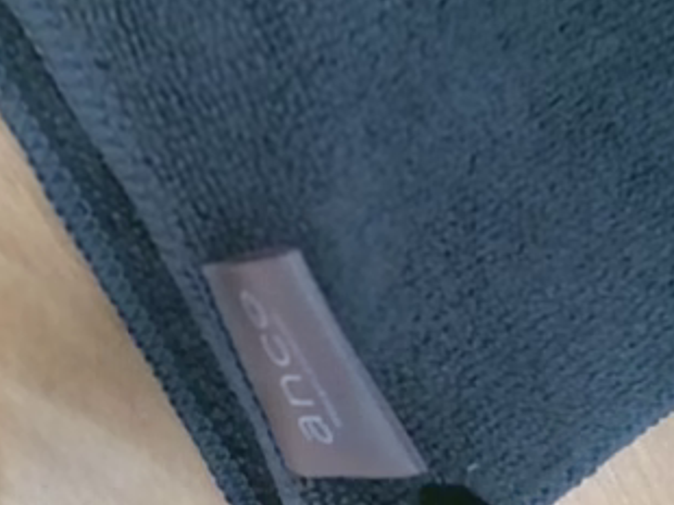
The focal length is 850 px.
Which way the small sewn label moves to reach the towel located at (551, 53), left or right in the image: right.
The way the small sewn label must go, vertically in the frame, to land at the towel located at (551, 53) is up.
